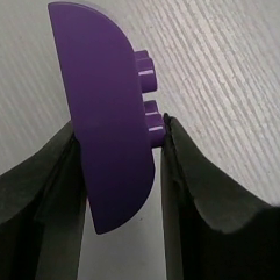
Is the purple brick seen at [105, 99] small enough across to fit a 4 centimeters opening?
Yes.
Work out how long the purple brick seen at [105, 99] is.
5.6 centimeters.
What depth would a depth sensor at the camera report for the purple brick seen at [105, 99]?
11.7 centimeters.
